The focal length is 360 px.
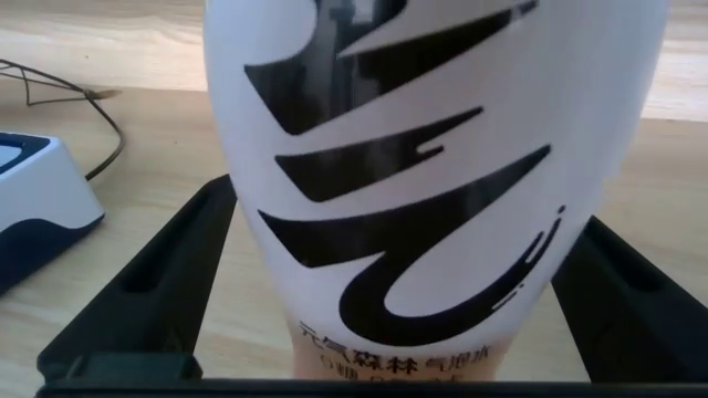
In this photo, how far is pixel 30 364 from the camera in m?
0.181

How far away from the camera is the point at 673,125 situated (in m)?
0.381

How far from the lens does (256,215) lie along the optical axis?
2.86 inches

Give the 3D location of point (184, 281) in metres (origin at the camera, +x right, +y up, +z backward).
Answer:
(-0.039, -0.019, -0.084)

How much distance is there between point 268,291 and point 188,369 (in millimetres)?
159

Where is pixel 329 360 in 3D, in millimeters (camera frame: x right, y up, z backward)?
(-6, -38, -85)

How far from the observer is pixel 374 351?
3.11 inches

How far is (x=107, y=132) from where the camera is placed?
0.420 m

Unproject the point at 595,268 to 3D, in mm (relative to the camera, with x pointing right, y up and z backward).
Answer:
(56, -16, -84)

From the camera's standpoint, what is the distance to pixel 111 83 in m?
0.574

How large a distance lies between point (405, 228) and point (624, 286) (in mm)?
53

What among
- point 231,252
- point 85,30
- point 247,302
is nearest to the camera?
point 247,302

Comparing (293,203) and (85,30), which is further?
(85,30)

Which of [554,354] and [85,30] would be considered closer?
[554,354]

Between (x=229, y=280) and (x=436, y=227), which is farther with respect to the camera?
(x=229, y=280)

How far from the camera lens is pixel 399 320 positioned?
7.4cm

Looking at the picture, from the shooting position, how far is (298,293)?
0.257ft

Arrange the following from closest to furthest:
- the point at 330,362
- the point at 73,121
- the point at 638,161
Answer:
the point at 330,362 < the point at 638,161 < the point at 73,121

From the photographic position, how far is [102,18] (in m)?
0.516

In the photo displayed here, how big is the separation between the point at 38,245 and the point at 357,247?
10.26 inches

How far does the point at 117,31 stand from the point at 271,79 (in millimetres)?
613

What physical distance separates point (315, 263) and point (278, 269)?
0.041 ft
